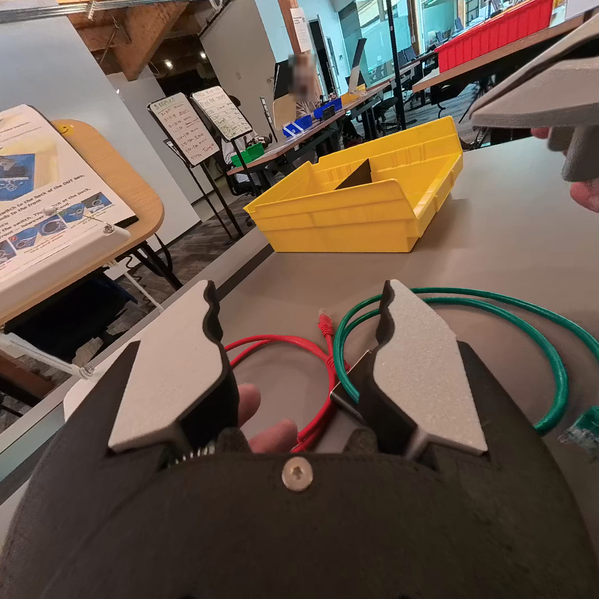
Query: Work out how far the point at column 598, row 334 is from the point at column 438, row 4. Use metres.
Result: 7.759 m
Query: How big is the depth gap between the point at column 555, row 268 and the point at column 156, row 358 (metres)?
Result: 0.149 m
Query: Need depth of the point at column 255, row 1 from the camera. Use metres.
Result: 4.953 m
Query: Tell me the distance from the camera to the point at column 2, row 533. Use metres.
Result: 0.249 m
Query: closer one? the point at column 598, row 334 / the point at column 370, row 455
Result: the point at column 370, row 455
